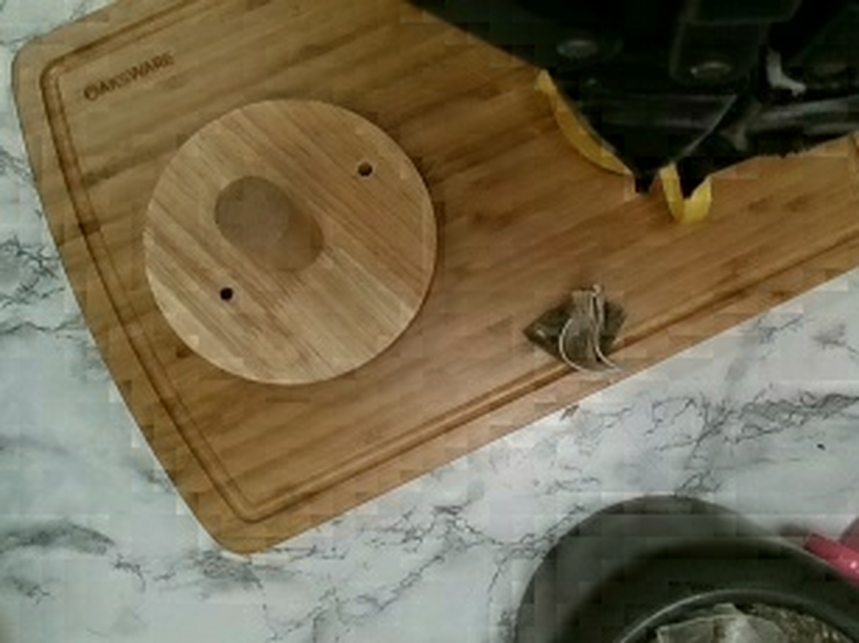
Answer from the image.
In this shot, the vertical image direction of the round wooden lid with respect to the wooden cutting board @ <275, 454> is up.
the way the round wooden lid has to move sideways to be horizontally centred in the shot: right.
